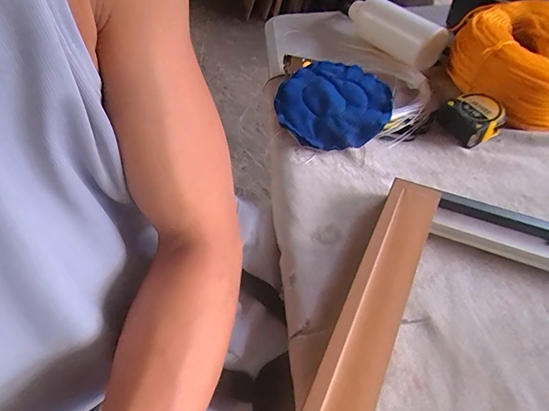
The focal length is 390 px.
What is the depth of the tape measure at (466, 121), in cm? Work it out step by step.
Opposite edges: (451, 98), (492, 137)
Physical size ≈ 7.4 cm
Apparent size = sqrt((492 - 451)^2 + (137 - 98)^2) = 57 px
Depth = focal length * physical size / apparent size = 390 * 7.4 / 57 = 50.6 cm
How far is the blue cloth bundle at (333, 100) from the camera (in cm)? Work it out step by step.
Opposite edges: (273, 106), (392, 106)
Physical size ≈ 16.3 cm
Apparent size = 392 - 273 = 119 px
Depth = focal length * physical size / apparent size = 390 * 16.3 / 119 = 53.4 cm
